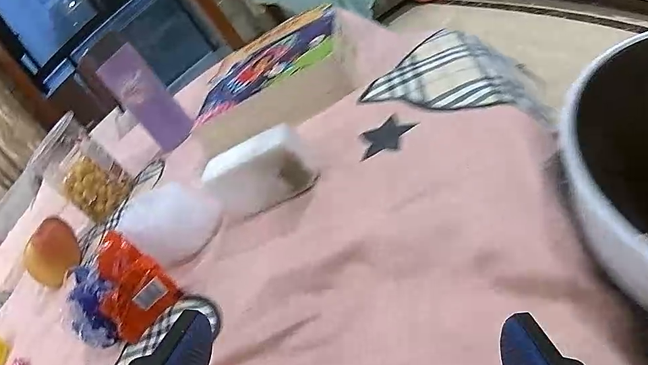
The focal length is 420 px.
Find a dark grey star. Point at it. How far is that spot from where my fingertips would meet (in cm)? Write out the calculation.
Where the fingertips would meet: at (355, 316), depth ≈ 12.9 cm
Dark grey star: at (388, 136), depth ≈ 30.7 cm
Forward = object depth − fingertip depth = 30.7 − 12.9 = 17.8 cm
Right of the fingertips ≈ 2.6 cm
Down from the fingertips ≈ -8.5 cm
Distance = √(forward² + right² + down²) = √(17.8² + 2.6² + (-8.5)²) = 19.9 cm
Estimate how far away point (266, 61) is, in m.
0.446
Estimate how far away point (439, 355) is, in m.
0.172
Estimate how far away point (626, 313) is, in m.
0.135
